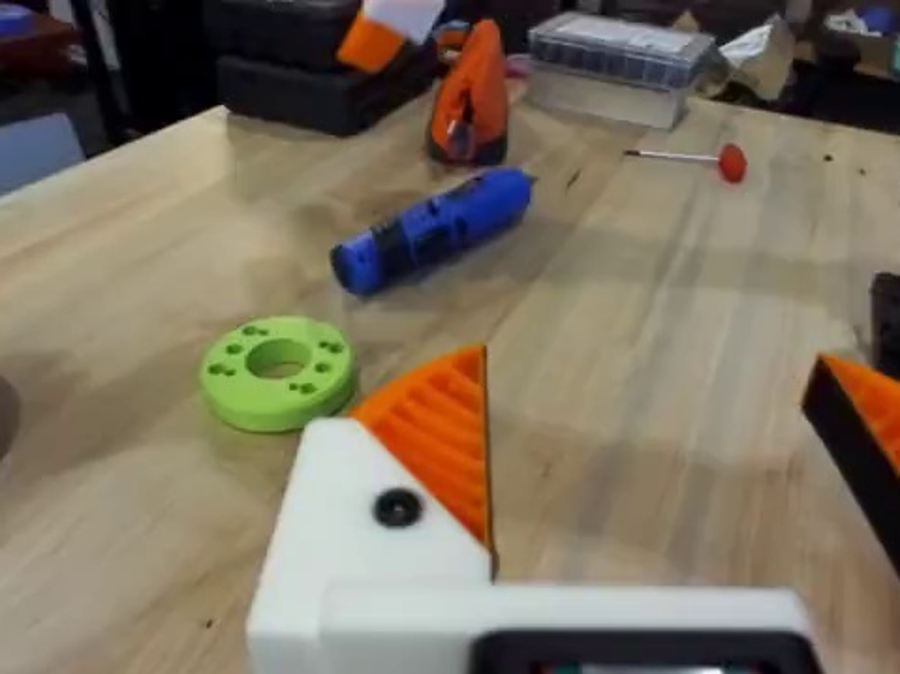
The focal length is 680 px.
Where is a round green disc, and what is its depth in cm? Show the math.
Pixel: (277, 368)
Edges: (200, 374), (356, 374)
Apparent size = 356 - 200 = 156 px
True size: about 8.8 cm
Distance from the camera = focal length * true size / apparent size = 680 * 8.8 / 156 = 38.4 cm
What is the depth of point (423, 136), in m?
0.75
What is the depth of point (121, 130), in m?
2.46
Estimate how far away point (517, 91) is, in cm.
89.1
